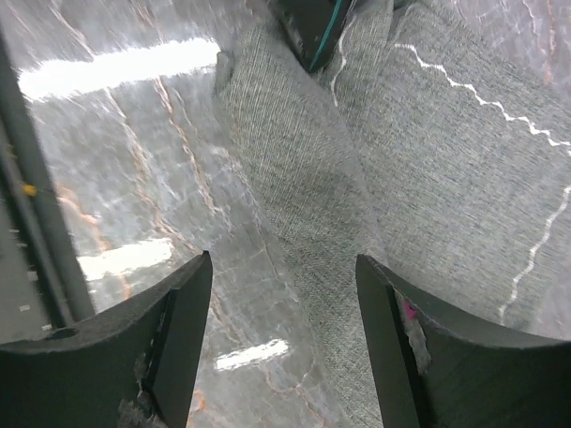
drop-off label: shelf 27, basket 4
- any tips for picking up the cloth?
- pinch a raised fold gently and lift slowly so it doesn't slip or snag.
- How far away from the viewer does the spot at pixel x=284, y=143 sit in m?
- Along the camera's viewing axis, the spot at pixel x=284, y=143 is 0.166m out.
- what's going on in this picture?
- a grey cloth with pale stitching lies on a shiny, veined grey surface, with dark gripper fingers in the foreground and a black object touching the cloth at the top.
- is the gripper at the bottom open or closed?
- it's open, with a clear gap between its two fingers.
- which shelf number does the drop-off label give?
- shelf 27
